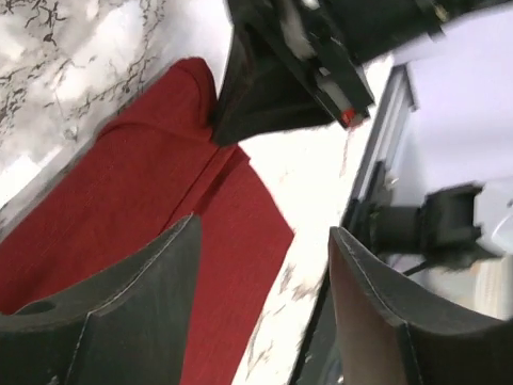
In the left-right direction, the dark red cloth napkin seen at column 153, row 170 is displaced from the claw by 6.1cm left.
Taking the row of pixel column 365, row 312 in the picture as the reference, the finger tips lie above it.
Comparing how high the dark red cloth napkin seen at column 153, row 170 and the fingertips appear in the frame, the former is higher.
